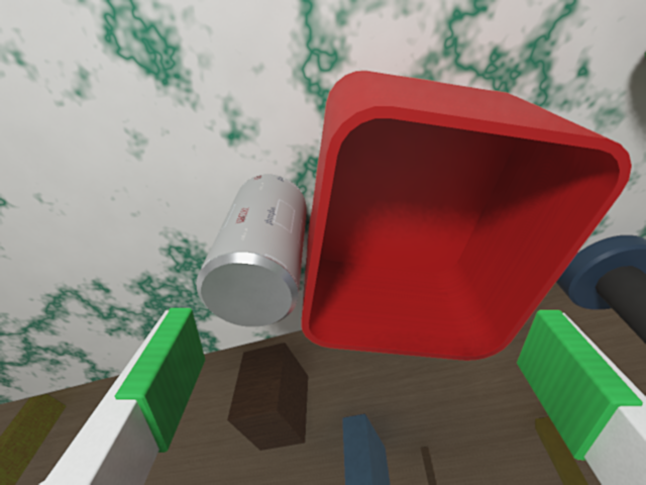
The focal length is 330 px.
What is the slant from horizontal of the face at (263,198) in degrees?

90 degrees

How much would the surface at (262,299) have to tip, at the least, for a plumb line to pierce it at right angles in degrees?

0 degrees

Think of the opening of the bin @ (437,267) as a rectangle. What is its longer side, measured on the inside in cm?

17 cm

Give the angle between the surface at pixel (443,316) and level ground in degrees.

90 degrees

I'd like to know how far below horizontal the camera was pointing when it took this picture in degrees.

54 degrees

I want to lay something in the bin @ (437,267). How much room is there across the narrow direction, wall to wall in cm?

15 cm

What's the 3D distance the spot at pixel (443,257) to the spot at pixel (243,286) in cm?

22 cm

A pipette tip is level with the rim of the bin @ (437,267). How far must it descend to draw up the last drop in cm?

10 cm

